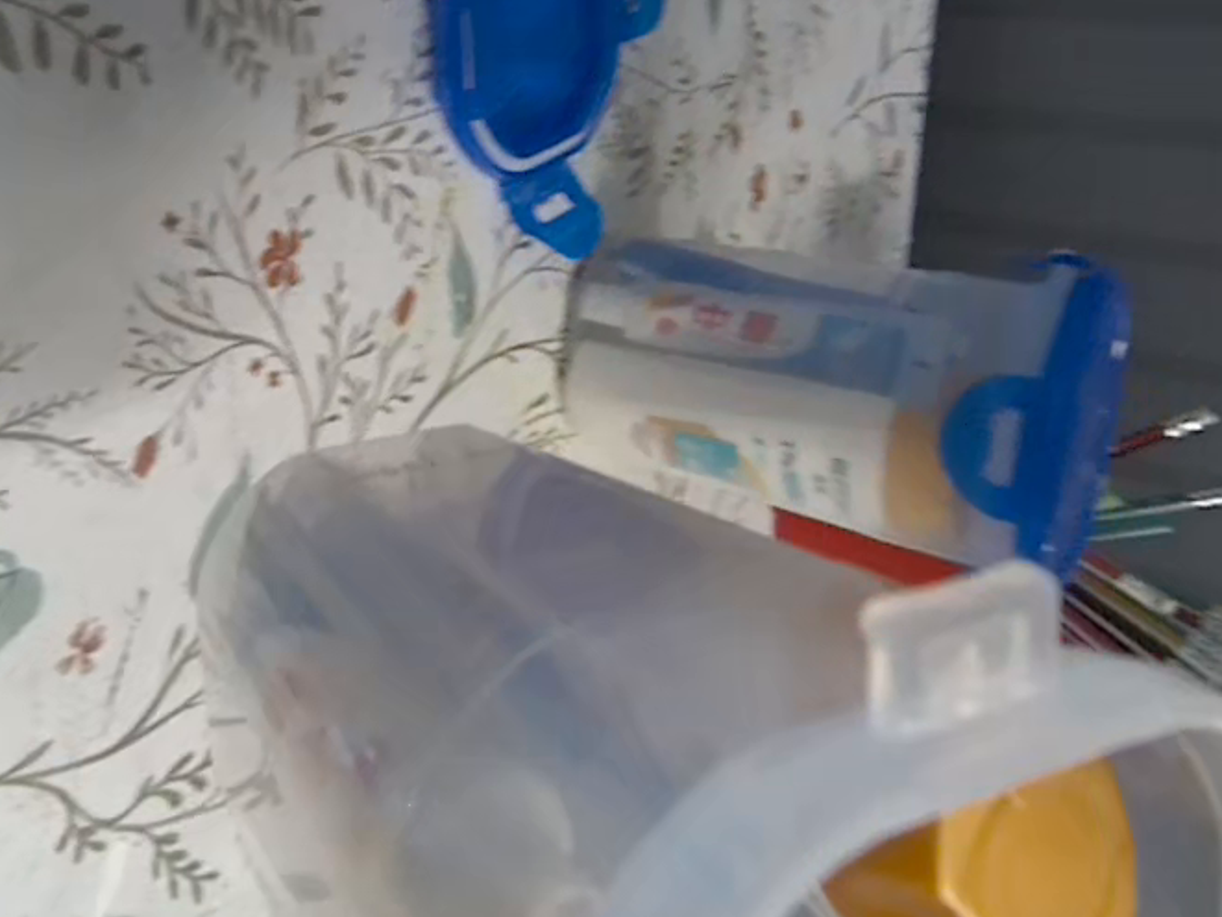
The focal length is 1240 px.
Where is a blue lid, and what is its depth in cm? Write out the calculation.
Location: (1045, 500)
Opposite edges: (1005, 521), (1075, 255)
Span in pixels = √((1075 − 1005)² + (521 − 255)²) = 275 px
Actual span ≈ 6.7 cm
Distance = focal length × actual span ÷ span in pixels = 1240 × 6.7 ÷ 275 = 30.2 cm
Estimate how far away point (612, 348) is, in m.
0.374
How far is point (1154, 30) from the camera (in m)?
0.636
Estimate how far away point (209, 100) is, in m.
0.251
